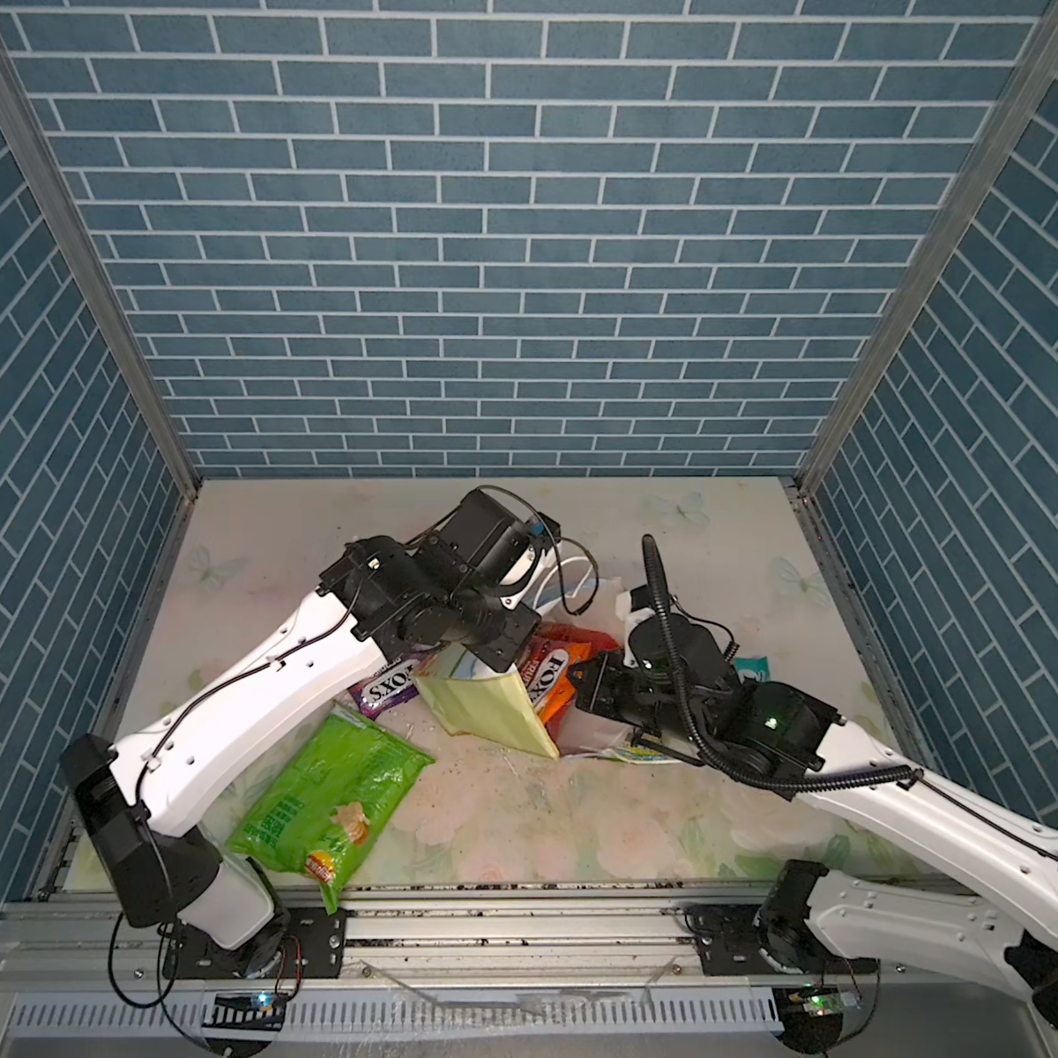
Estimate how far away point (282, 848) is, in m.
0.79
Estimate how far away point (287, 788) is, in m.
0.84
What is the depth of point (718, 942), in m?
0.75
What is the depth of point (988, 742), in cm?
84.4
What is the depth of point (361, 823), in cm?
79.3
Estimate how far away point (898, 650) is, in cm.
103.0
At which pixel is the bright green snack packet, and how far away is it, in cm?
(318, 816), 80.4 cm
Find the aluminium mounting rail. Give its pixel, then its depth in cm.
(425, 979), 73.7 cm
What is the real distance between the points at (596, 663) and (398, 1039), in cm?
46.0
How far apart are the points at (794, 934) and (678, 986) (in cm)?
16.1
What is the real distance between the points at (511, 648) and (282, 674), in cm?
23.4
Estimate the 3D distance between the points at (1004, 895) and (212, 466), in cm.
124.0
